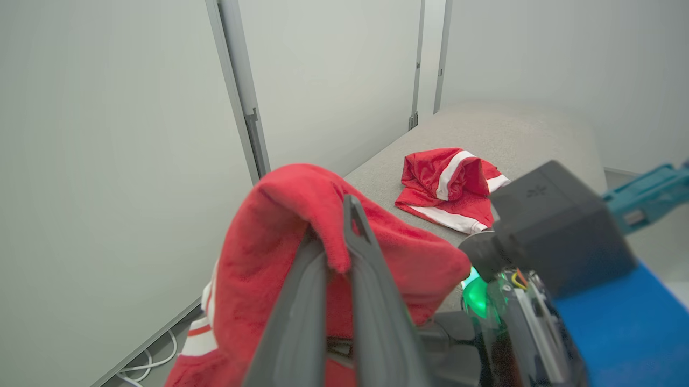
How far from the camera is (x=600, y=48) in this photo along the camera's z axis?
92.1 centimetres

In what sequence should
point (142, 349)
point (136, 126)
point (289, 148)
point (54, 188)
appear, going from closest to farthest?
point (54, 188), point (136, 126), point (142, 349), point (289, 148)

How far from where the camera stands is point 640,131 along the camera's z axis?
95.2 centimetres

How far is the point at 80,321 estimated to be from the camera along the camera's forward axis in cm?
47.4

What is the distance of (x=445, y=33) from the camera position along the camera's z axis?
1250 mm

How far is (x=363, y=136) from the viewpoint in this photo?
117.0 centimetres

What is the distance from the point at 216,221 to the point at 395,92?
3.258 feet

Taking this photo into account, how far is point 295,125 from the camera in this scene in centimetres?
82.3

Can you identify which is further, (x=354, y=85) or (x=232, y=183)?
(x=354, y=85)

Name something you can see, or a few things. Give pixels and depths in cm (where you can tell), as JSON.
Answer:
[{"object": "grey seat", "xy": [511, 135], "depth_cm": 75.0}, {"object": "red cloth", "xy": [269, 242]}]

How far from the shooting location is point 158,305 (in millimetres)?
602

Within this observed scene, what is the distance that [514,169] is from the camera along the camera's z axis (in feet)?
1.932

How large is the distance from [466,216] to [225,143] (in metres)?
0.561

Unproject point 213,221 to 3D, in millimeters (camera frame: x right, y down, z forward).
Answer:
(-340, 92, 673)

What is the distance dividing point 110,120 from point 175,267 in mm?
354

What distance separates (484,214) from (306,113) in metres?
0.610

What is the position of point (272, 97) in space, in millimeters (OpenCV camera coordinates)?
(-200, -244, 722)

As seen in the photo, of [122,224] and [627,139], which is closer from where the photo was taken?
[122,224]
